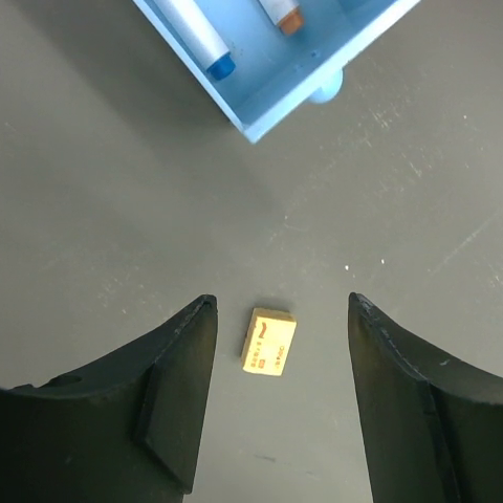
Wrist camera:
- left or right from the jaws to the white pen located at (194, 28): left
- camera-to-white pen located at (194, 28) distance (mm): 165
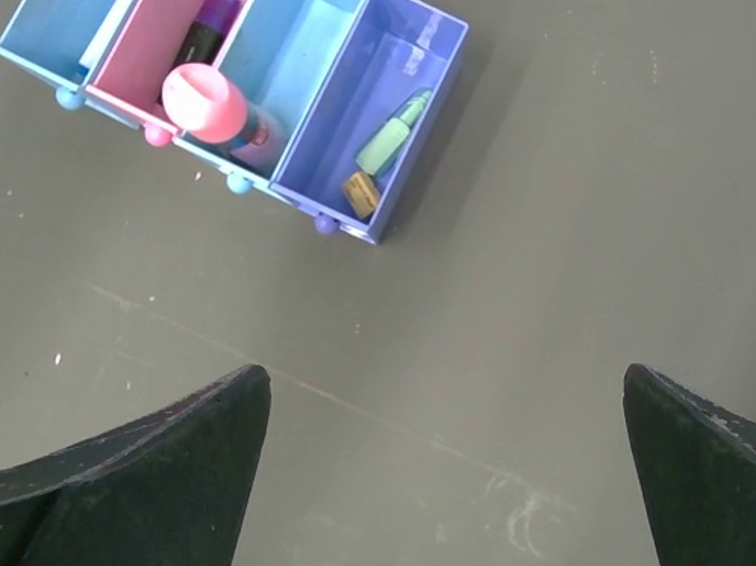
- left or right from the jaws to the green highlighter: left
- camera-to-green highlighter distance (mm): 470
